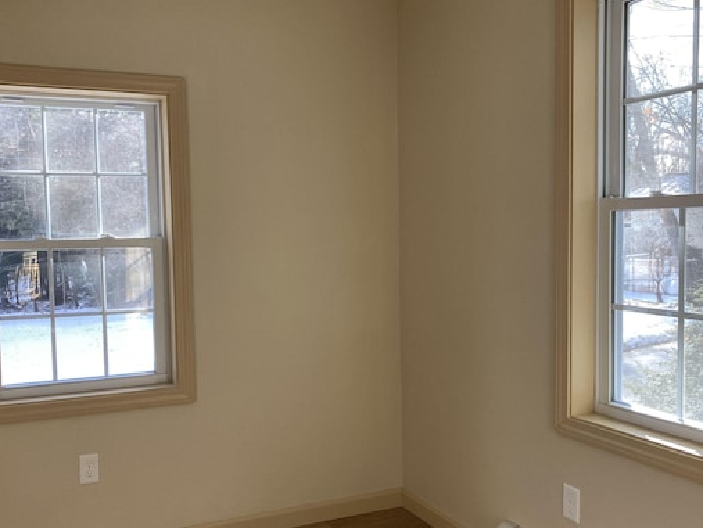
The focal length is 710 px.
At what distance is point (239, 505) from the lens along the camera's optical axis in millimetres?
3200

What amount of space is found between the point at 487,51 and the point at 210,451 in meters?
2.06

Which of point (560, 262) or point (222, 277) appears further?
point (222, 277)

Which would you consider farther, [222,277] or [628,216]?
[222,277]

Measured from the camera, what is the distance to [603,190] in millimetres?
2443

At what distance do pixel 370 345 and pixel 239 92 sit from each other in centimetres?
134

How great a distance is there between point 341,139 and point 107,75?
107cm

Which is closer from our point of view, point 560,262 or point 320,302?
point 560,262

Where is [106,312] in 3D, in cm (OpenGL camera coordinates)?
(-104, -21, -300)

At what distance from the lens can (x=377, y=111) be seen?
3448 mm

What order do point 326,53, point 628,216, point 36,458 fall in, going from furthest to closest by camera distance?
1. point 326,53
2. point 36,458
3. point 628,216

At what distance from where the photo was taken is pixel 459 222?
9.96 feet

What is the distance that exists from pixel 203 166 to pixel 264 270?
533 mm

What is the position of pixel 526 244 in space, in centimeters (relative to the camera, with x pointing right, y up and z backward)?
(65, 7, -266)

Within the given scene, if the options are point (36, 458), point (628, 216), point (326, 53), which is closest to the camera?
point (628, 216)

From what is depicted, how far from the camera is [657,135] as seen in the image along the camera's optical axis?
225cm

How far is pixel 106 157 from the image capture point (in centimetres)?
299

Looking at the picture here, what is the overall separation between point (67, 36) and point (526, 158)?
1.85 m

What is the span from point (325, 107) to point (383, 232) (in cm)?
66

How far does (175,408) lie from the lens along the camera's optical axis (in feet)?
10.1

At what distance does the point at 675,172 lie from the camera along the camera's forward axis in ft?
7.21

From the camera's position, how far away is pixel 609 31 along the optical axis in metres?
2.40

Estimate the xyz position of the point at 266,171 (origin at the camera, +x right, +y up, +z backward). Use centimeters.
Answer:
(-38, 42, -321)
